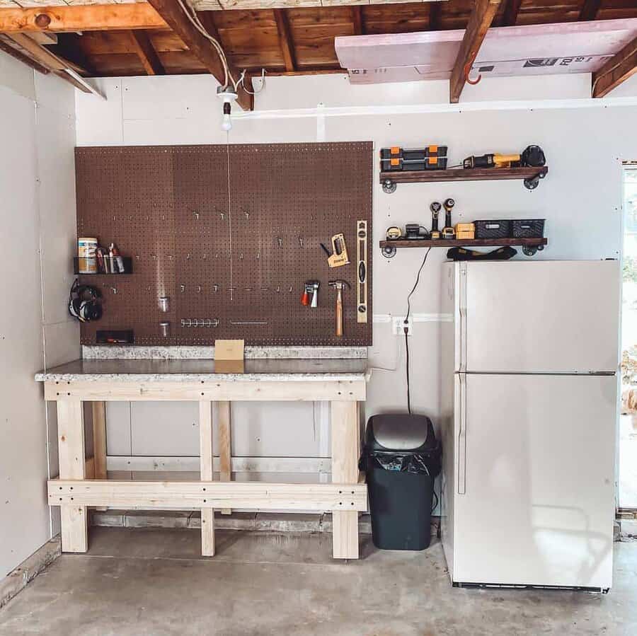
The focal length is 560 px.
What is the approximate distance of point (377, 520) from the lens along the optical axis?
3.12 m

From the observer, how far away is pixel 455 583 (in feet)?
9.13

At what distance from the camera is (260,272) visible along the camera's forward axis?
11.2ft

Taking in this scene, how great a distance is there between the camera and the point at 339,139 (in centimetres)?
338

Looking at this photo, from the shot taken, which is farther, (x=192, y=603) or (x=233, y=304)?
(x=233, y=304)

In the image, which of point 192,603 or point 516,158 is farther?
point 516,158

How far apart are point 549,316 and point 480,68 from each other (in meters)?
1.44

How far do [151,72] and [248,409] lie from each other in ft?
6.95

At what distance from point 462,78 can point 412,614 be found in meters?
2.65

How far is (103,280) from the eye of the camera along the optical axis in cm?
346

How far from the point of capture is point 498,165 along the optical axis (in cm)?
314

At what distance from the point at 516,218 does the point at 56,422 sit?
2881 mm

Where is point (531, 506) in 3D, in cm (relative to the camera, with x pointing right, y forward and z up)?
(102, 271, -90)

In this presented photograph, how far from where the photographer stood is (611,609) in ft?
8.55

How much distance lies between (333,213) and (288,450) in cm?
148

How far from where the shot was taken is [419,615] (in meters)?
2.56

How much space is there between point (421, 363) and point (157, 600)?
1.90m

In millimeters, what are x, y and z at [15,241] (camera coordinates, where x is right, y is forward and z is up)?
(-1536, 2855, 387)

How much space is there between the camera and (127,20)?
244 cm

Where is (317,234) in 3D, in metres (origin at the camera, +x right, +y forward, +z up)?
(-0.01, 3.37, 0.50)

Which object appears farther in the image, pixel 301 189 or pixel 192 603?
pixel 301 189
